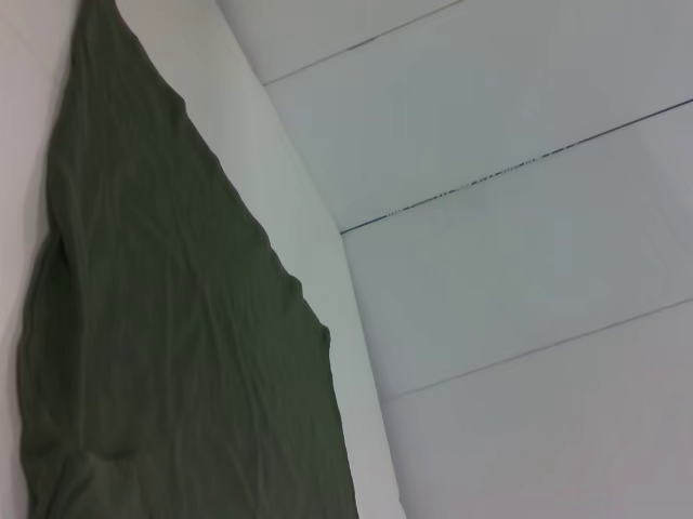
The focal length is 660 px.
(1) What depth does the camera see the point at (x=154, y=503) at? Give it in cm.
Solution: 32 centimeters
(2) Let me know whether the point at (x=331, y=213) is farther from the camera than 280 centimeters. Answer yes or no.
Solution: No
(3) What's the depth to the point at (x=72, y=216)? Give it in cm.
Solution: 33 centimeters
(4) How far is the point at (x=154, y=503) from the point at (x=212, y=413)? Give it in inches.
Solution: 4 inches
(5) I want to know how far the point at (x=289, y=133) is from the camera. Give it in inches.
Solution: 45 inches
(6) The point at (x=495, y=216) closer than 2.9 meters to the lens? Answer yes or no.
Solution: Yes
